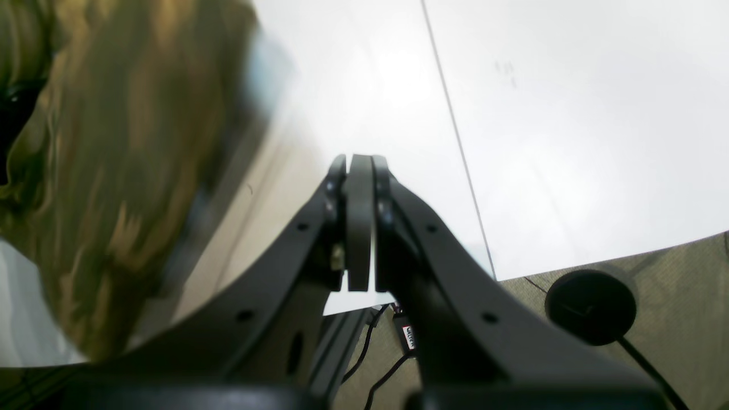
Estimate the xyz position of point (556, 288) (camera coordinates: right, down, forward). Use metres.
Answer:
(0.513, 0.225, 0.836)

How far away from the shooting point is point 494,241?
19.1 centimetres

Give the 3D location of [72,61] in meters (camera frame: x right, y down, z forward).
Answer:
(-0.209, -0.103, 0.218)

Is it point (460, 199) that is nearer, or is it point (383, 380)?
point (460, 199)

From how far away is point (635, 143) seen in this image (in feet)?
0.557

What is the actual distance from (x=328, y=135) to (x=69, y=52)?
200 millimetres

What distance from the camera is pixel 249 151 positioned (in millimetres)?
212

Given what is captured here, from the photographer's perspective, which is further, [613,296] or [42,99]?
[613,296]

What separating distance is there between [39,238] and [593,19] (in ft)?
1.364

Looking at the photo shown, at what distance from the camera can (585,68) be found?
0.168 metres

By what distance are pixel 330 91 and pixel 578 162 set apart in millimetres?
152

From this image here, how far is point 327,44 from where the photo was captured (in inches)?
7.54

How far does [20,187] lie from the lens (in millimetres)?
247

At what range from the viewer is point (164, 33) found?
20.2cm

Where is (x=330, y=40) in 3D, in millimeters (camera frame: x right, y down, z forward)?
(-21, -101, 191)

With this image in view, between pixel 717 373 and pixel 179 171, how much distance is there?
1.336 meters

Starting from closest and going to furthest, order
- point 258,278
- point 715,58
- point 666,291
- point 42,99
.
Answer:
point 258,278, point 715,58, point 42,99, point 666,291

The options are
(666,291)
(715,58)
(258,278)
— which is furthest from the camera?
(666,291)

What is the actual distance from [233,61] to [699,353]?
126.8 centimetres

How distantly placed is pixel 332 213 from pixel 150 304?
24.3 centimetres

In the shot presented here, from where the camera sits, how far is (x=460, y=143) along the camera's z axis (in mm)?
186

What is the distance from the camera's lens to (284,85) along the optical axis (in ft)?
0.658

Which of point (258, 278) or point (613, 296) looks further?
point (613, 296)
